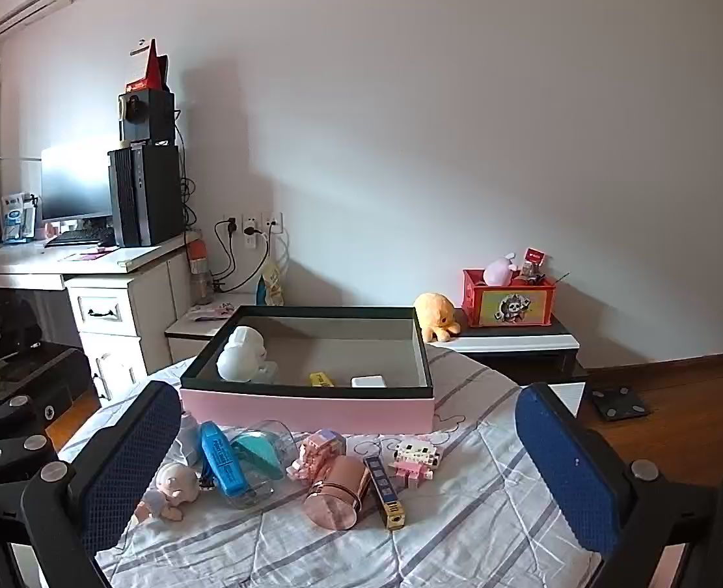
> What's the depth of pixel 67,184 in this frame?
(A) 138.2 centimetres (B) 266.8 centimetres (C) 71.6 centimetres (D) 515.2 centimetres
A
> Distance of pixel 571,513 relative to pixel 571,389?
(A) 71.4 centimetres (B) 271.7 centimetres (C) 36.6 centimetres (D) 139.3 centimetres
D
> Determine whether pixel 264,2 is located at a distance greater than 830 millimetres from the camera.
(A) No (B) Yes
B
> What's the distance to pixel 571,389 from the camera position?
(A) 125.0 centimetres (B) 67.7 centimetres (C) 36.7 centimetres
A
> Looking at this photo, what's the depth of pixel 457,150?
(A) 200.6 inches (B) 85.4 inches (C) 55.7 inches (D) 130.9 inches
C
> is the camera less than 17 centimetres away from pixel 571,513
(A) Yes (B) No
A
